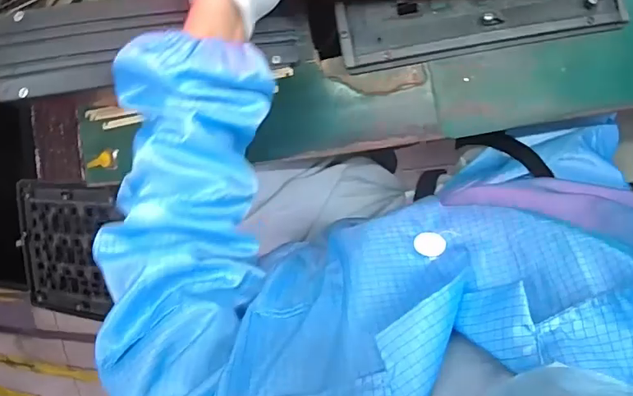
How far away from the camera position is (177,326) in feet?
0.968

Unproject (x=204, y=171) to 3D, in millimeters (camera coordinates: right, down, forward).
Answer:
(-76, -17, 336)

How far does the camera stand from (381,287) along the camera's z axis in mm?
289

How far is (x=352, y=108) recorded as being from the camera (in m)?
0.471

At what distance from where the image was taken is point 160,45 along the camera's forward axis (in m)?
0.317

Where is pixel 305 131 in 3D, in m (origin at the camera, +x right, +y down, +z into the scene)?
(-0.011, -0.064, 0.485)

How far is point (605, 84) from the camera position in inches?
15.68

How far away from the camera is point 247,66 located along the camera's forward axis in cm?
33.9

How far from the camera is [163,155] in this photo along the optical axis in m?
0.324

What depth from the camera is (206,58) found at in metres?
0.319

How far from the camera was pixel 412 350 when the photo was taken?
0.236m

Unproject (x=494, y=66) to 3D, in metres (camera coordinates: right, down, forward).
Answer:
(0.160, -0.115, 0.421)
